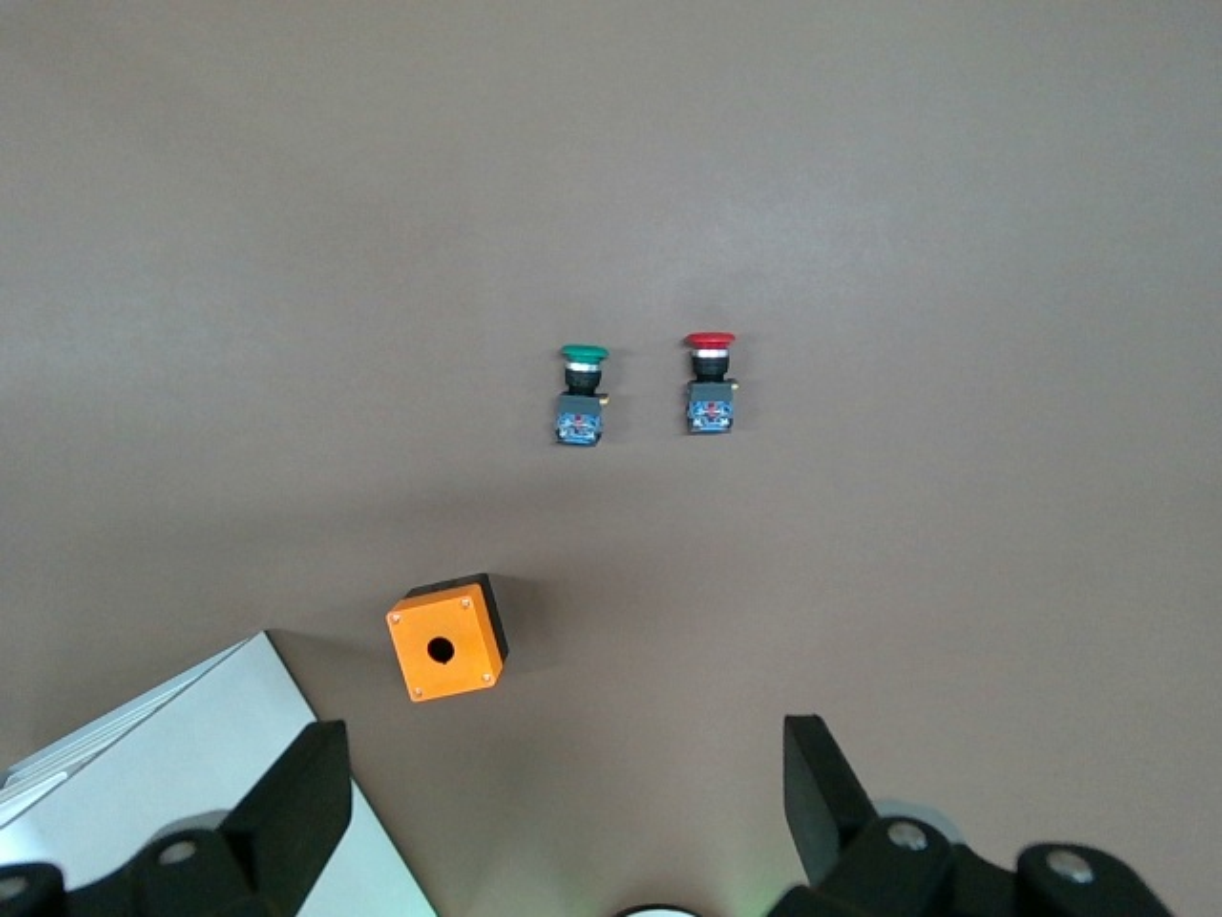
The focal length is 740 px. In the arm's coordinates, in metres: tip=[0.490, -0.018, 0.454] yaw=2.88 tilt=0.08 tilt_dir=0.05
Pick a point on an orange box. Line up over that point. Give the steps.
Orange box: at (447, 635)
Where the gripper would land: (637, 455)
Error right in the picture ≈ -0.150 m
Error up in the picture ≈ -0.135 m
Picture right, in the arm's axes = (cos(yaw), sin(yaw)) = (cos(2.88), sin(2.88)) = (-0.966, 0.259)
Picture up, in the arm's axes = (-sin(yaw), cos(yaw)) = (-0.259, -0.966)
Move = error right × picture right + error up × picture up = -0.150 × (-0.966, 0.259) + (-0.135) × (-0.259, -0.966) = (0.180, 0.092) m
Target = tip + move = (0.490, -0.018) + (0.180, 0.092) = (0.670, 0.074) m
Length of the move = √(0.180² + 0.092²) = 0.202 m
Lined up already (within 0.02 m)? 0.202 ≥ 0.02, so no
